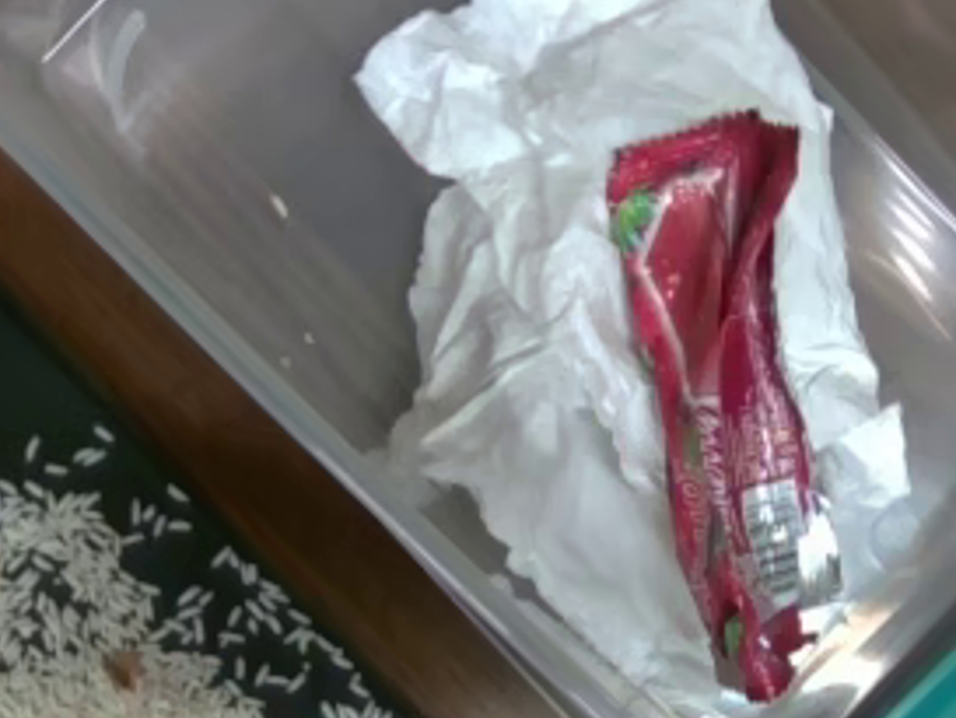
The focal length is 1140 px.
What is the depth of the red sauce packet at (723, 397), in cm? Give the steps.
Real size ≈ 13.6 cm
Endpoints: (698, 128), (753, 700)
Size in the image = √((753 - 698)² + (700 - 128)²) = 575 px
Distance = focal length × real size / size in the image = 1140 × 13.6 / 575 = 27.0 cm
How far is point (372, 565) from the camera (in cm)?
32.1
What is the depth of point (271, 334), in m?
0.312
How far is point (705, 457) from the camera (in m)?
0.269
